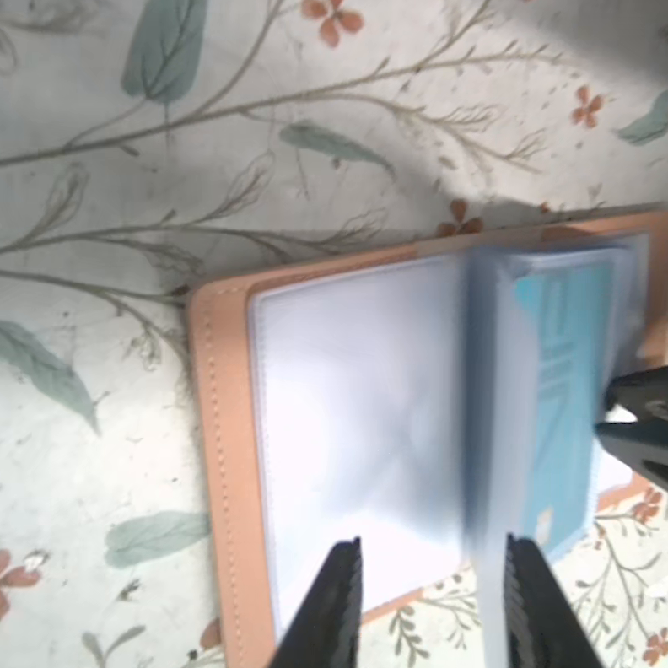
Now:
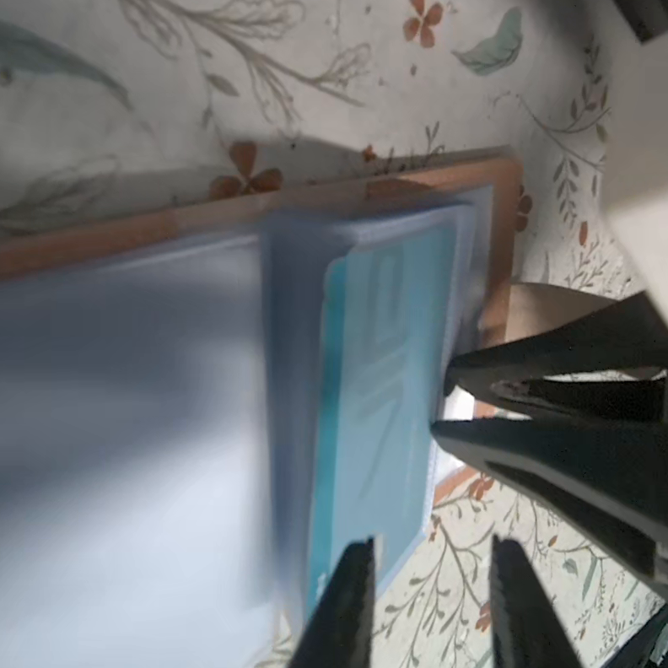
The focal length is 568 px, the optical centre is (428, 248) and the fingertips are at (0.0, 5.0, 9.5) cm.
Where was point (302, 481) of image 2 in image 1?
[485, 439]
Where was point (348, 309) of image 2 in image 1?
[524, 317]
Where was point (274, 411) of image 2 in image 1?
[466, 386]
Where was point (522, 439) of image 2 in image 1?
[667, 436]
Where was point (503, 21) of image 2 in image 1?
[655, 102]
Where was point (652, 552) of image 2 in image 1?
out of view
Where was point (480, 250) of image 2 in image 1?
[637, 288]
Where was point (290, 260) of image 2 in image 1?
[484, 279]
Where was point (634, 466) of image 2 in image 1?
out of view
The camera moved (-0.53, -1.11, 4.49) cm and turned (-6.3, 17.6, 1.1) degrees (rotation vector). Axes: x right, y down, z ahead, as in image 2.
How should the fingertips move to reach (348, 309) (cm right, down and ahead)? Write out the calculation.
In image 1: (524, 317)
Lens distortion: small
Without the rotation = (524, 317) rotated by (6.3, -17.6, -1.1) degrees = (349, 253)
Parallax in y = 253 - 309 = -56 px
Pixels from centre = 253 - 248 = 5 px
Depth = (focal length * move down - pixels from centre * move ahead) / parallax = (568 * (-1.11) - 5 * 4.49) / (-56) = (-630.48 - 22.45) / (-56) = -652.93 / (-56) = 11.7 cm
Right of the camera = (x - centre x) * depth / focal length = (348 - 428) * 11.7 / 568 = -1.6 cm
Down from the camera = (y - centre y) * depth / focal length = (309 - 248) * 11.7 / 568 = 1.3 cm
From the fingertips = (right, down, depth) - fingertips = (-1.6, 1.3, 11.7) - (0.0, 5.0, 9.5) = (-1.6, -3.7, 2.2) cm
If I closed now, would that point be between the fingertips? no
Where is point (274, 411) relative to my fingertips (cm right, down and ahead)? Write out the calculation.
In image 1: (466, 386)
Lens distortion: small
Without the rotation = (466, 386) rotated by (6.3, -17.6, -1.1) degrees = (292, 325)
Parallax in y = 325 - 411 = -86 px
Pixels from centre = 325 - 248 = 77 px
Depth = (focal length * move down - pixels from centre * move ahead) / parallax = (568 * (-1.11) - 77 * 4.49) / (-86) = (-630.48 - 345.73) / (-86) = -976.21 / (-86) = 11.4 cm
Right of the camera: about -3.1 cm
Down from the camera: about 3.0 cm
From the fingertips = (right, down, depth) - fingertips = (-3.1, 3.0, 11.4) - (0.0, 5.0, 9.5) = (-3.1, -2.0, 1.9) cm
If I closed now, would that point be between the fingertips? no
